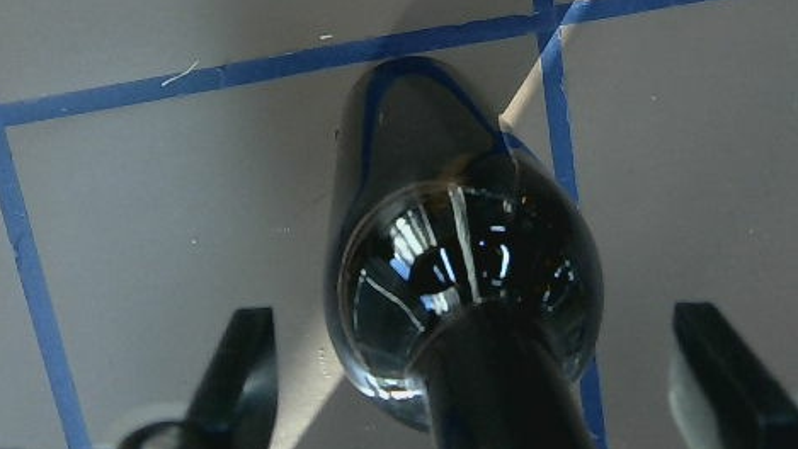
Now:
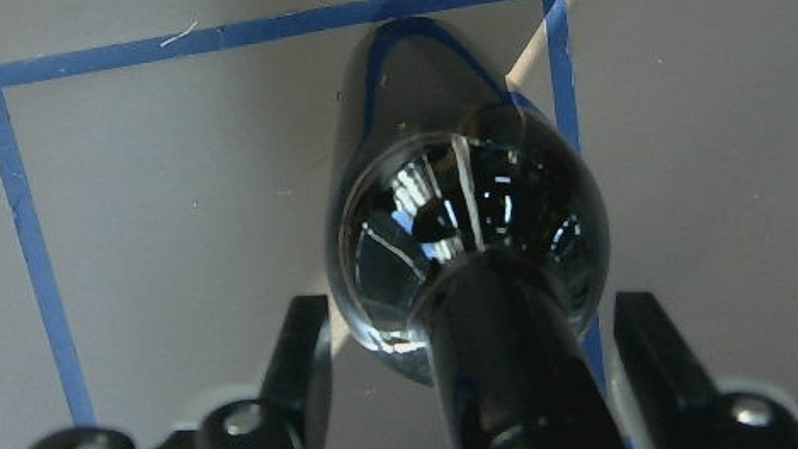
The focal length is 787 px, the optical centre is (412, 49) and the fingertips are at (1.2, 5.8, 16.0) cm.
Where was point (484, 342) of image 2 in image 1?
[479, 394]
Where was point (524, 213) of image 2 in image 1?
[519, 263]
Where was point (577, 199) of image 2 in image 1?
[571, 246]
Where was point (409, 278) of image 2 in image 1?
[407, 327]
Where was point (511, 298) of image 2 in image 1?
[506, 350]
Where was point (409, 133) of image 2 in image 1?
[406, 182]
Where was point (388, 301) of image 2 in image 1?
[387, 350]
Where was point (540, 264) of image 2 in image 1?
[534, 316]
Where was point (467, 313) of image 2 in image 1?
[463, 365]
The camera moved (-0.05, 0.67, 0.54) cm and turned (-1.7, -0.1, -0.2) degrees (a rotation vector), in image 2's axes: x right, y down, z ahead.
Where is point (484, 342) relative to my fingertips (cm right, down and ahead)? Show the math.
In image 1: (479, 394)
Lens distortion: small
Corrected for the turn = (479, 394) rotated by (1.7, 0.1, 0.2) degrees = (478, 367)
Disparity in y = 367 - 342 = 25 px
Pixels from centre = 367 - 49 = 318 px
Depth = (focal length * move down - pixels from centre * move ahead) / disparity = (787 * 0.67 - 318 * 0.54) / 25 = (527.29 - 171.72) / 25 = 355.57 / 25 = 14.2 cm
Right of the camera = (x - centre x) * depth / focal length = (484 - 412) * 14.2 / 787 = 1.3 cm
Down from the camera = (y - centre y) * depth / focal length = (342 - 49) * 14.2 / 787 = 5.3 cm
Offset = (right, down, depth) - fingertips = (1.3, 5.3, 14.2) - (1.2, 5.8, 16.0) = (0.1, -0.5, -1.8) cm
Between the fingers? yes
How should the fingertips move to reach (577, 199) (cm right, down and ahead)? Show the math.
In image 1: (571, 246)
Lens distortion: small
Corrected for the turn = (571, 246) rotated by (1.7, 0.1, 0.2) degrees = (571, 222)
Disparity in y = 222 - 199 = 23 px
Pixels from centre = 222 - 49 = 173 px
Depth = (focal length * move down - pixels from centre * move ahead) / disparity = (787 * 0.67 - 173 * 0.54) / 23 = (527.29 - 93.42) / 23 = 433.87 / 23 = 18.9 cm
Right of the camera = (x - centre x) * depth / focal length = (577 - 412) * 18.9 / 787 = 4.0 cm
Down from the camera = (y - centre y) * depth / focal length = (199 - 49) * 18.9 / 787 = 3.6 cm
Offset = (right, down, depth) - fingertips = (4.0, 3.6, 18.9) - (1.2, 5.8, 16.0) = (2.8, -2.2, 2.9) cm
Between the fingers? no
